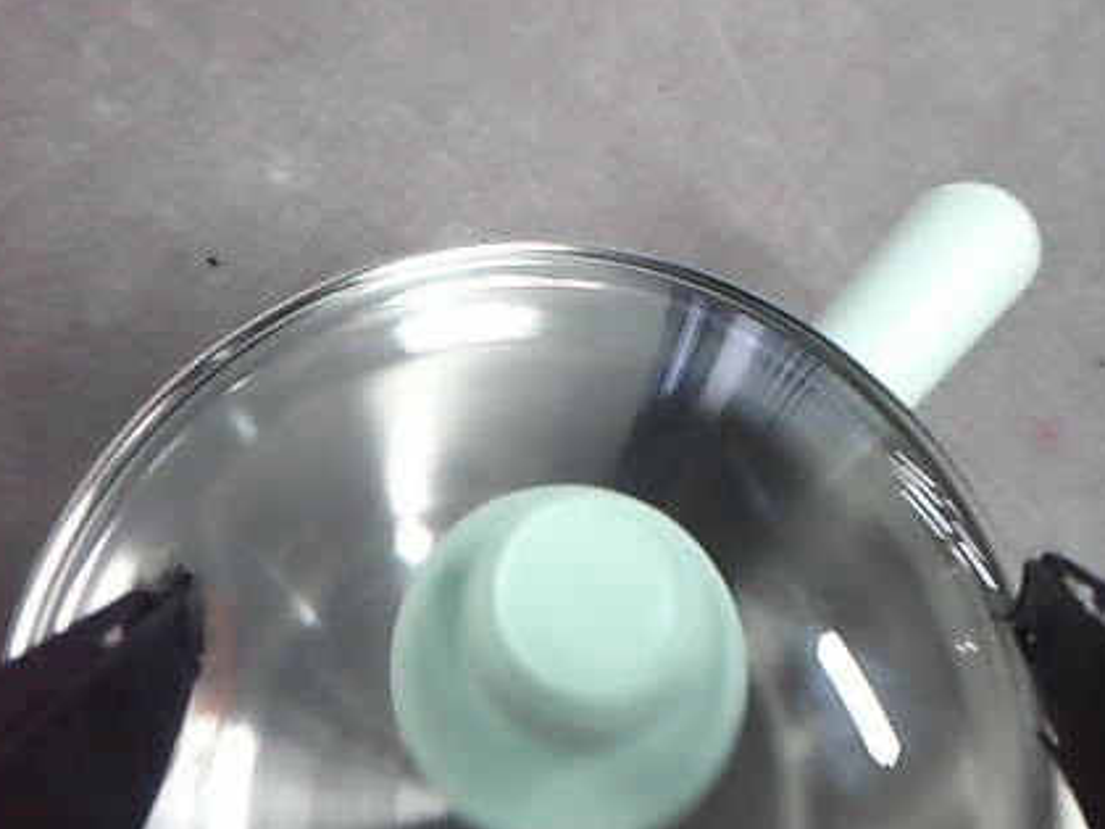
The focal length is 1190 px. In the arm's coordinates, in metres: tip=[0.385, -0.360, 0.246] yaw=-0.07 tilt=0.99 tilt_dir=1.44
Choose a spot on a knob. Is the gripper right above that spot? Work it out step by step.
Knob: pixel (572, 661)
Where the gripper would land: (604, 693)
Error right in the picture ≈ -0.003 m
Error up in the picture ≈ 0.004 m
Picture right, in the arm's axes = (cos(yaw), sin(yaw)) = (cos(-0.07), sin(-0.07)) = (0.998, -0.070)
Picture up, in the arm's axes = (-sin(yaw), cos(yaw)) = (0.070, 0.998)
Move = error right × picture right + error up × picture up = -0.003 × (0.998, -0.070) + 0.004 × (0.070, 0.998) = (-0.003, 0.004) m
New position = tip + move = (0.385, -0.360) + (-0.003, 0.004) = (0.382, -0.356) m
Distance to move = √((-0.003)² + 0.004²) = 0.005 m
Lined up (within 0.02 m)? 0.005 < 0.02, so yes
